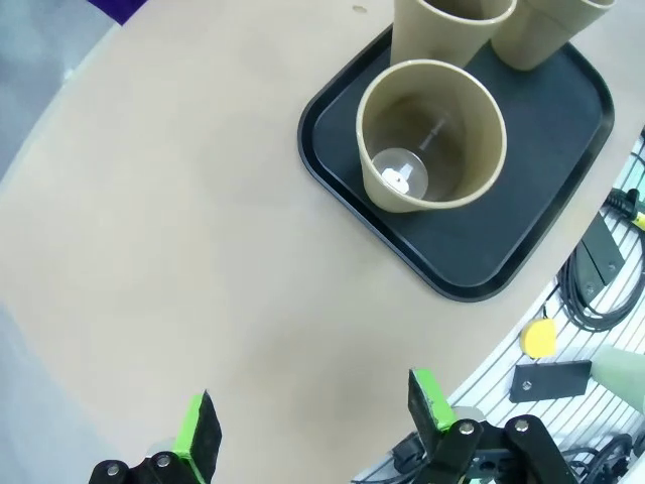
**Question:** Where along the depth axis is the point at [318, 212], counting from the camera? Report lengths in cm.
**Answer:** 33.3 cm.

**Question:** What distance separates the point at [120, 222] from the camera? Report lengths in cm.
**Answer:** 33.8 cm.

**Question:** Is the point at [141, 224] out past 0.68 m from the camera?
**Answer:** No.

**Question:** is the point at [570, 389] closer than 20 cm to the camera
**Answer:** No.

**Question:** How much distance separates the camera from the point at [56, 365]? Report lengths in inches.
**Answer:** 13.6 in.

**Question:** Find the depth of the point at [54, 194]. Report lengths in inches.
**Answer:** 13.4 in.

